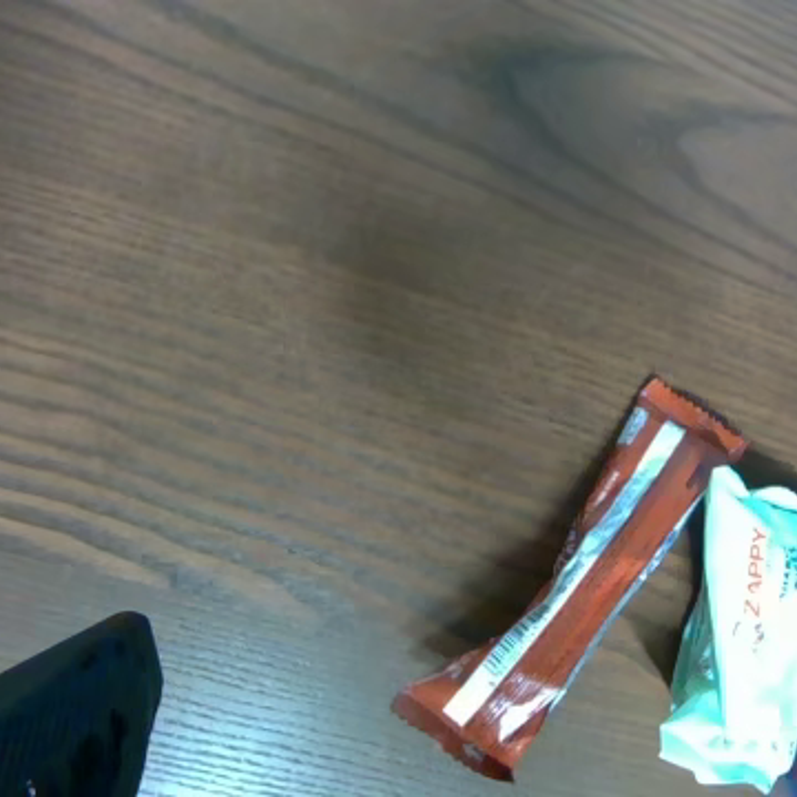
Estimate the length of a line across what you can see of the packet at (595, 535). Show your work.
Real span ~ 17.4 cm
Edge pixels: (445, 750), (692, 399)
Span in pixels = sqrt((692 - 445)**2 + (750 - 399)**2) = 429 px
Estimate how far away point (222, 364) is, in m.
0.289
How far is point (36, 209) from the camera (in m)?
0.284
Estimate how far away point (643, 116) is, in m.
0.340
